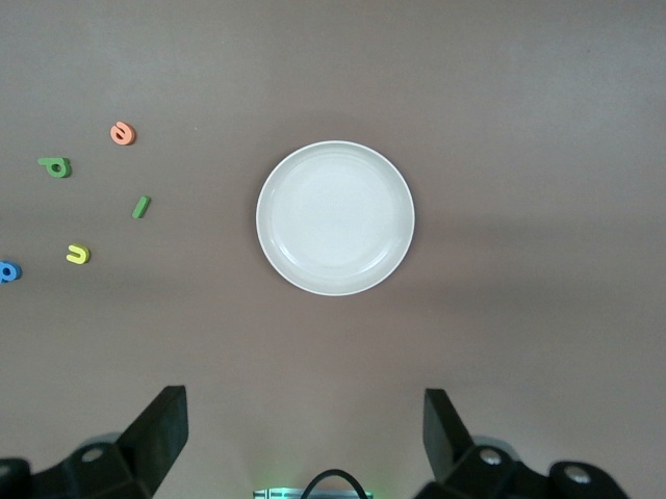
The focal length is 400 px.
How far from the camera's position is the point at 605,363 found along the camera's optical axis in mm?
586

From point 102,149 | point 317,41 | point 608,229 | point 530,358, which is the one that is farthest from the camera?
point 530,358

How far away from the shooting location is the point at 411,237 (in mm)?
509

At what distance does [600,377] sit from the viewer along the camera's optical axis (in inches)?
23.35

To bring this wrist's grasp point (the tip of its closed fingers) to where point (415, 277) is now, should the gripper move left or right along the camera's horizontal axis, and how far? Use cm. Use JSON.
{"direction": "right", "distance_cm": 11.9}

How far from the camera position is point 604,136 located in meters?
0.499

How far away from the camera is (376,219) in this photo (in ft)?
1.712

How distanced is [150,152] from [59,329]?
29.2cm

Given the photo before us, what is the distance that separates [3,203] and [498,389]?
0.729m

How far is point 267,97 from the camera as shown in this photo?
1.584ft

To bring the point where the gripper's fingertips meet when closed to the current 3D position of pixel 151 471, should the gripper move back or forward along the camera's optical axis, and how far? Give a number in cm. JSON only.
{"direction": "back", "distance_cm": 4.3}

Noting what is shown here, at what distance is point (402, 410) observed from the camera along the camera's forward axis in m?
0.607

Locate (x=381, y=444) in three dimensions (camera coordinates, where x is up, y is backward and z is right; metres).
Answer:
(-0.301, -0.623, 0.071)

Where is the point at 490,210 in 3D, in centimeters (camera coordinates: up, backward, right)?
(5.3, -52.4, 20.2)

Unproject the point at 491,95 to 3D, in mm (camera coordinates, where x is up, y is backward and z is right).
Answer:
(189, -484, 189)

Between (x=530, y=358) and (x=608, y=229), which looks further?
(x=530, y=358)

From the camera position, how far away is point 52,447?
623 mm

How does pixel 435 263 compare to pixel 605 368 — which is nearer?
pixel 435 263

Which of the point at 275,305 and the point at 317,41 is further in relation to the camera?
the point at 275,305

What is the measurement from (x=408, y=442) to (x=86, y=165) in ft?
1.972

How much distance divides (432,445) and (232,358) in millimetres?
491

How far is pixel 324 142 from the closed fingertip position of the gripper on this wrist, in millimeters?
364

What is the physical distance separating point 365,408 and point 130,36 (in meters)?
0.580

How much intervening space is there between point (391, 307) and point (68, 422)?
524 mm

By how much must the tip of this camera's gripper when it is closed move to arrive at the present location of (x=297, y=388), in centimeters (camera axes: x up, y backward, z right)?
(-14.4, -43.1, -4.6)

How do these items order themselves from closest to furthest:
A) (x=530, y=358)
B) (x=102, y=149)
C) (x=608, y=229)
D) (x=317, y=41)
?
(x=317, y=41) < (x=102, y=149) < (x=608, y=229) < (x=530, y=358)

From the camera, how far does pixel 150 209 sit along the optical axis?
0.520 meters
